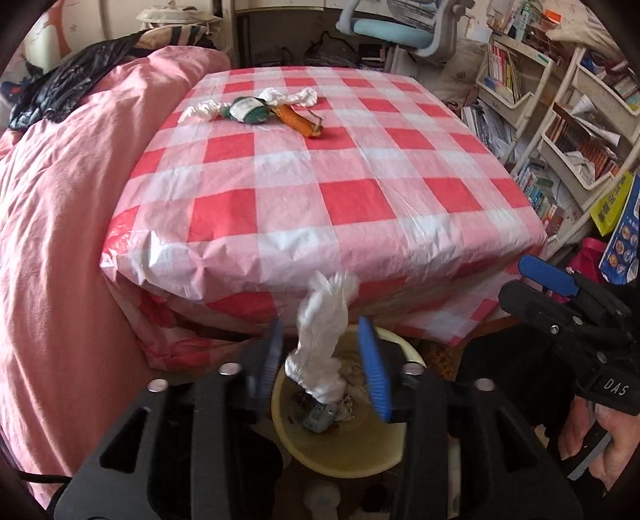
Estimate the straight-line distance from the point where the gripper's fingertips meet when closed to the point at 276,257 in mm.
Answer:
62

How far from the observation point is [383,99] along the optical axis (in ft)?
1.14

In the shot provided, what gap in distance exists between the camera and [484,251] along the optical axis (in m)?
0.19

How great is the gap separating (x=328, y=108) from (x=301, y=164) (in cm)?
14.8

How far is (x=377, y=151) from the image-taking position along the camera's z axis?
0.25m

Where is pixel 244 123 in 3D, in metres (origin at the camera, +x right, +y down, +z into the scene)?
(-0.095, -0.176, 0.271)

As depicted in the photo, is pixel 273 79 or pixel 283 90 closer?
pixel 283 90

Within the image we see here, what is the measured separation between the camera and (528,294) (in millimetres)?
91

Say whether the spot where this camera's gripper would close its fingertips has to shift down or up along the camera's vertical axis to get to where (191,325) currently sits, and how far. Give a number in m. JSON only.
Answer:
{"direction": "down", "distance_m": 0.039}

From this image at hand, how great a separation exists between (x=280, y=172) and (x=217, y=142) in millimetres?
100

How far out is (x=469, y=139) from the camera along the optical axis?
30.1 cm

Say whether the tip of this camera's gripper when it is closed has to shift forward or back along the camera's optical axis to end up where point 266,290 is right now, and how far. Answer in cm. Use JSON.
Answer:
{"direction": "forward", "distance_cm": 5.7}

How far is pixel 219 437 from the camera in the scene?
46 mm

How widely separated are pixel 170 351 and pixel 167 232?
0.14 metres

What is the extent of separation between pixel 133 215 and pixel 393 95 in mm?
443

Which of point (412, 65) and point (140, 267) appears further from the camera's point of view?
point (412, 65)

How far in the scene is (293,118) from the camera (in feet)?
0.84

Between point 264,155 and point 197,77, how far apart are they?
384 mm

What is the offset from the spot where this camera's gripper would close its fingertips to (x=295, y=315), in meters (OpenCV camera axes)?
(-0.022, 0.016, 0.095)

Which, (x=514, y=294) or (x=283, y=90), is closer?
(x=514, y=294)

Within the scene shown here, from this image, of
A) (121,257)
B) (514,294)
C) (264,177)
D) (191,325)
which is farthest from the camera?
(191,325)

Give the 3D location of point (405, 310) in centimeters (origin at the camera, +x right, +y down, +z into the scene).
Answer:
(11.5, 6.6, 30.8)

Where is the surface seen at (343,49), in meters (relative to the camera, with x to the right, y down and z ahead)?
(0.159, -1.374, 1.165)

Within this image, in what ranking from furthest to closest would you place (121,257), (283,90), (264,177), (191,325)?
(283,90)
(191,325)
(264,177)
(121,257)

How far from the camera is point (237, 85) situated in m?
0.35

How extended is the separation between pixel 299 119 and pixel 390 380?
0.910ft

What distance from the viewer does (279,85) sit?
35.0 cm
